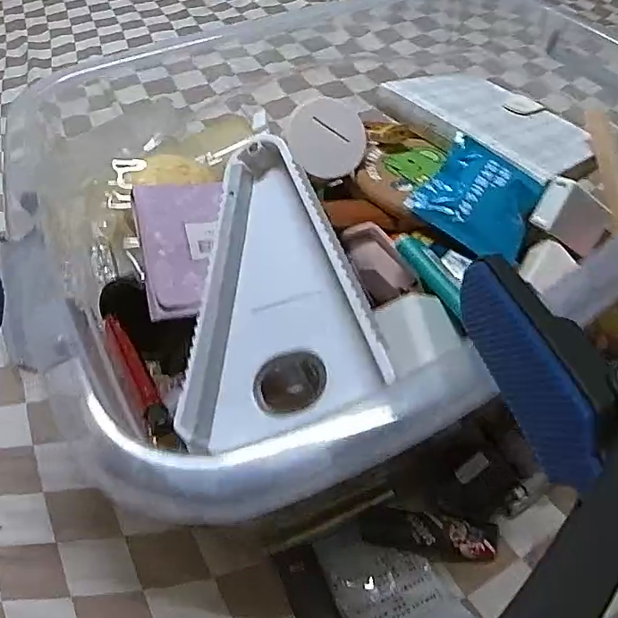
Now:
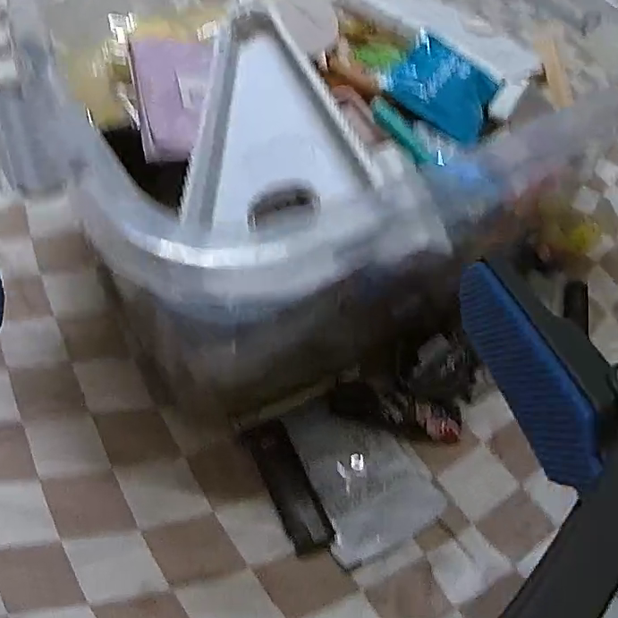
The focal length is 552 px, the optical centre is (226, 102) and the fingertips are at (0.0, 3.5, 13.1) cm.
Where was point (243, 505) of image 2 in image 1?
out of view
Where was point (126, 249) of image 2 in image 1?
[116, 468]
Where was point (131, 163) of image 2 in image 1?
[137, 327]
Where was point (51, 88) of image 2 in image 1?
[47, 262]
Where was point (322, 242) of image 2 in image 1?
[328, 446]
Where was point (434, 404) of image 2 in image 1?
[470, 524]
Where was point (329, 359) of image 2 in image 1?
[361, 488]
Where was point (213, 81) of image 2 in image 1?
[220, 236]
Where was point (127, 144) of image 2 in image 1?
[134, 303]
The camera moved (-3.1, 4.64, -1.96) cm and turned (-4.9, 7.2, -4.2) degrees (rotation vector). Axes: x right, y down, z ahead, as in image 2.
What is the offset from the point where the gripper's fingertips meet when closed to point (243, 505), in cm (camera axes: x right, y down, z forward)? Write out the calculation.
Match in image 1: out of view, so can't triangulate
Depth by eye ≈ 23.1 cm
Right of the camera ≈ 0.9 cm
Down from the camera ≈ 21.0 cm
From the fingertips = (right, down, depth) - fingertips = (0.9, 21.0, 23.1) - (0.0, 3.5, 13.1) = (0.9, 17.5, 10.0) cm
Would the fingertips close on that exact spot? no
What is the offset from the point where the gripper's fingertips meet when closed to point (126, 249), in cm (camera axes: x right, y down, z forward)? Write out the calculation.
Match in image 1: (116, 468)
Lens distortion: too large to triangulate
Depth by eye ≈ 15.1 cm
Right of the camera ≈ -2.8 cm
Down from the camera ≈ 4.2 cm
From the fingertips = (right, down, depth) - fingertips = (-2.8, 4.2, 15.1) - (0.0, 3.5, 13.1) = (-2.8, 0.7, 2.0) cm
Would the fingertips close on that exact spot? no
